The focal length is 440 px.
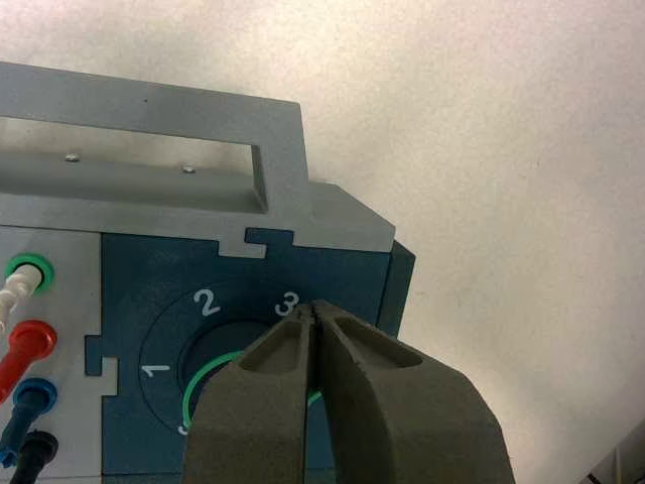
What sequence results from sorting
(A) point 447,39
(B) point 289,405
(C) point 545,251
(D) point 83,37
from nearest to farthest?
(B) point 289,405 → (D) point 83,37 → (A) point 447,39 → (C) point 545,251

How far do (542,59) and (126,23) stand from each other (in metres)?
0.216

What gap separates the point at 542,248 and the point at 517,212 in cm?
3.4

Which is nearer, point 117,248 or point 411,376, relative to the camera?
point 411,376

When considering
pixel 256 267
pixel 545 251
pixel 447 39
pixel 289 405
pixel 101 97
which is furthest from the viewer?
pixel 545 251

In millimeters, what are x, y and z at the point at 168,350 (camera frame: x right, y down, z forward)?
(-55, 39, 151)

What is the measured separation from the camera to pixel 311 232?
0.494ft

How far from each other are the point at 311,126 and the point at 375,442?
0.581 feet

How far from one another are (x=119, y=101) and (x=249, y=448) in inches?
4.04

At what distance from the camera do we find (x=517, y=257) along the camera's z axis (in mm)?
289

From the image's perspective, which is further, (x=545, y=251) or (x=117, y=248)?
(x=545, y=251)

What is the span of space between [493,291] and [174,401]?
0.215 metres

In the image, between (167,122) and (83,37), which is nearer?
(167,122)

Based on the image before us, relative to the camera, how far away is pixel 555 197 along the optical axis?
0.281 m

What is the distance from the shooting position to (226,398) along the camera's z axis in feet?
0.245

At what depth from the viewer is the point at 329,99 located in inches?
8.84

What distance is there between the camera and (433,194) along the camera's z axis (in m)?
0.258

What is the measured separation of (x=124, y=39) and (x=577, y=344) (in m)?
0.347

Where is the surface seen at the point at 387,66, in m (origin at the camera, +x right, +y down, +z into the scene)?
(0.033, -0.090, 0.227)

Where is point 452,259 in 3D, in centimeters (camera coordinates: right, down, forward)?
(7.9, 1.1, 27.6)

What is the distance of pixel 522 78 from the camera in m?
0.249

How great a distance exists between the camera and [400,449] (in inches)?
2.75

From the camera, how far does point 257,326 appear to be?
0.152 meters
